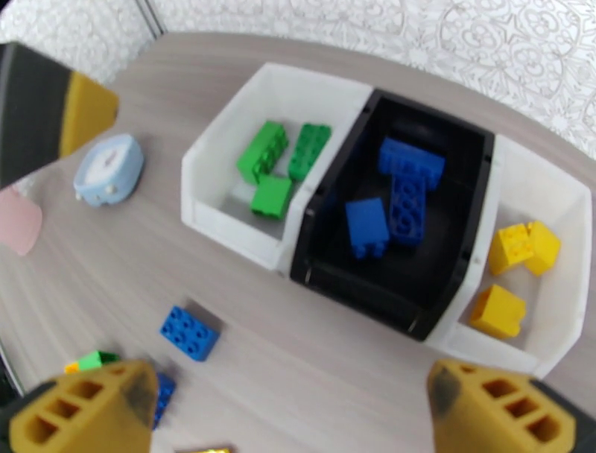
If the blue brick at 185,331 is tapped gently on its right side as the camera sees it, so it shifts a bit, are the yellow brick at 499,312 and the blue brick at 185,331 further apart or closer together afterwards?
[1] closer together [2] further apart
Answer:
[2]
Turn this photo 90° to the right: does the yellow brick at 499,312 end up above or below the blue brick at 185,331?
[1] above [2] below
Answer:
[2]
